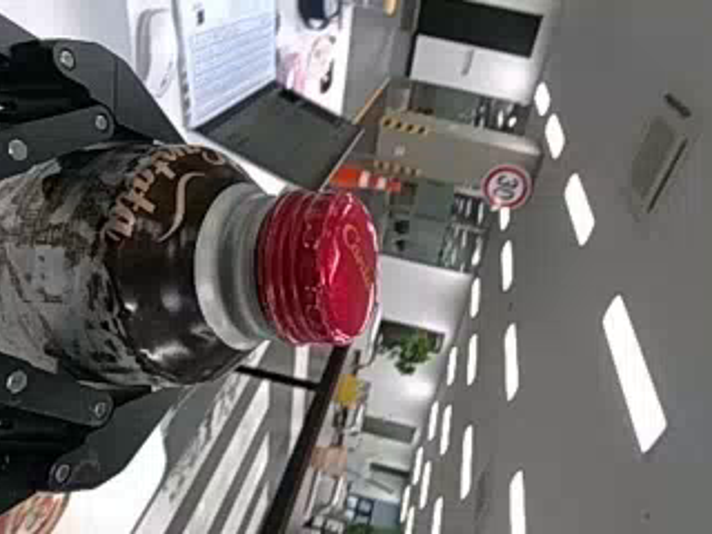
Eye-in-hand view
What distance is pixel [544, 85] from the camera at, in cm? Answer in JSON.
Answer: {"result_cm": 877.5}
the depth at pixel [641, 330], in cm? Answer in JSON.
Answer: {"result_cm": 320.6}
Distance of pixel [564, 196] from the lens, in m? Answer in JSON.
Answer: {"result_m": 5.743}
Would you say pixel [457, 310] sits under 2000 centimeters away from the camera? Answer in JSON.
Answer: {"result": true}
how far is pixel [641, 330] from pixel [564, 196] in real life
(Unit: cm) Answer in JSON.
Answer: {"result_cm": 291.1}
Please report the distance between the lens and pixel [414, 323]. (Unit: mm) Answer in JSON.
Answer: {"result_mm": 10620}
